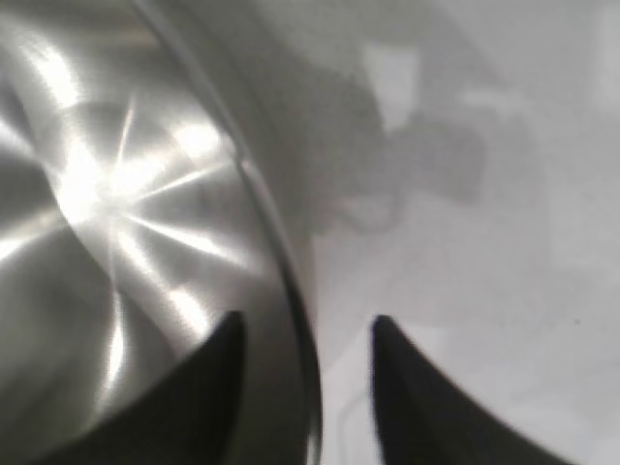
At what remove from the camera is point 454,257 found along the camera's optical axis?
0.19 meters

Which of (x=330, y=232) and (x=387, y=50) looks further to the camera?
(x=330, y=232)

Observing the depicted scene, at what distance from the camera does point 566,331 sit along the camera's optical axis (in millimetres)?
190

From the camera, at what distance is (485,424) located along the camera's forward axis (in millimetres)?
78

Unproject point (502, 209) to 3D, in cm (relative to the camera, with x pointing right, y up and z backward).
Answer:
(6.9, 0.4, -18.2)

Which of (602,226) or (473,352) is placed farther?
(473,352)

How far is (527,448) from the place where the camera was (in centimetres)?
7.2

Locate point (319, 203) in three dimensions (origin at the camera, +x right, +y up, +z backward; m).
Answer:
(0.002, 0.007, -0.202)

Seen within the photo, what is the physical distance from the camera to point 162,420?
7.6cm

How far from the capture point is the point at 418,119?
0.18 meters

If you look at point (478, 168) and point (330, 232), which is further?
point (330, 232)

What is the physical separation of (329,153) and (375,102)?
26 millimetres

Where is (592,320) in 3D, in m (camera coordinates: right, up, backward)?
(0.103, -0.036, -0.186)

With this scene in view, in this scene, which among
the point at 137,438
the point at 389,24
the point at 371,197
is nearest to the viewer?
the point at 137,438

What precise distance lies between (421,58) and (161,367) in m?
0.16

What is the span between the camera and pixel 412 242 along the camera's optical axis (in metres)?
0.20

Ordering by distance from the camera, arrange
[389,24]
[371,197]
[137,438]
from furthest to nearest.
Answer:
1. [371,197]
2. [389,24]
3. [137,438]

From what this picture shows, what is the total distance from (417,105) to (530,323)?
94 millimetres

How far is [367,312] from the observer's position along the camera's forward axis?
0.21 metres

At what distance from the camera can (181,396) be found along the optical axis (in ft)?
0.27

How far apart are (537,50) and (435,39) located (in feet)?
0.11

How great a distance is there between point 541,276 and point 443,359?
5.3 cm

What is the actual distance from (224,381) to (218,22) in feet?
0.45
